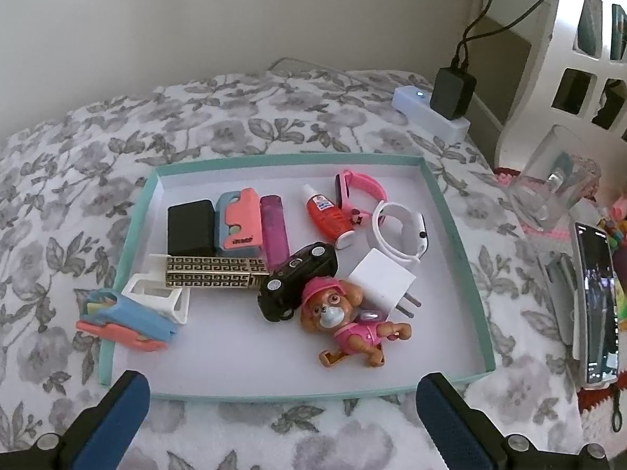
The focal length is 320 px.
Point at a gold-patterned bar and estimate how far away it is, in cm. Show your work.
Position in the image: (197, 272)
Endpoints: (166, 272), (268, 273)
Size in the image = √((268 − 166)² + (273 − 272)²) = 102 px
Real size ≈ 7.7 cm
Depth = focal length × real size ÷ size in the image = 320 × 7.7 ÷ 102 = 24.2 cm
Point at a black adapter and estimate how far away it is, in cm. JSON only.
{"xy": [453, 90], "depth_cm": 30.9}
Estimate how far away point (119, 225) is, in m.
0.31
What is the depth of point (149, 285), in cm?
24.2
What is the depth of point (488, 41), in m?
0.40
